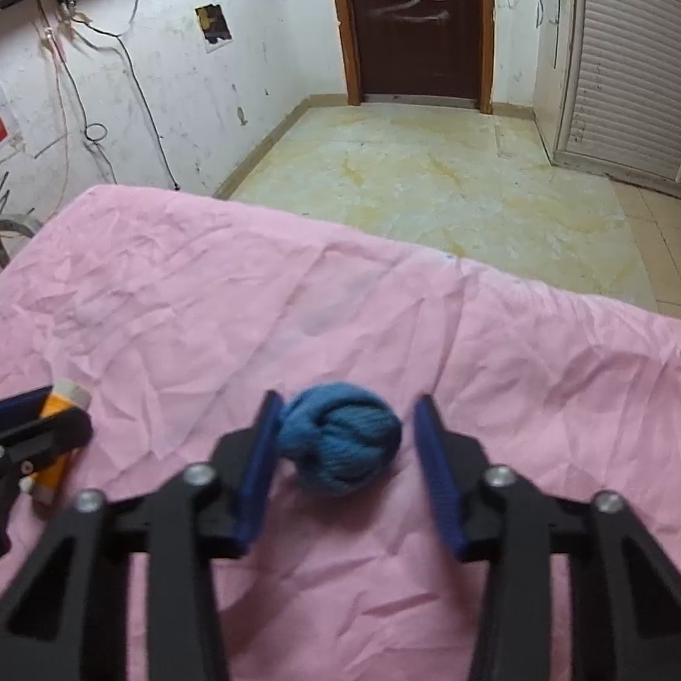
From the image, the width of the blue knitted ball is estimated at 3 cm.
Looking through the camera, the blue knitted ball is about 10 cm away.
